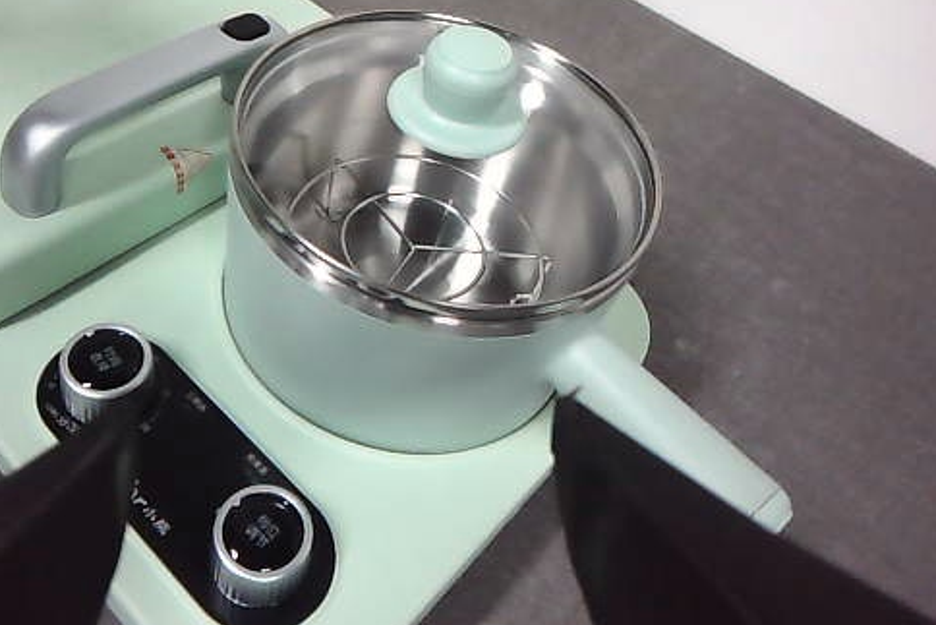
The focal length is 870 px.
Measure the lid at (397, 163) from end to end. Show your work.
Physical span ≈ 15.5 cm
Edge pixels: (232, 134), (658, 210)
Apparent span = √((658 - 232)² + (210 - 134)²) = 433 px
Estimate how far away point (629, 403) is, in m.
0.288
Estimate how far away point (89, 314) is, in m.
0.353
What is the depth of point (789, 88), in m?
0.647
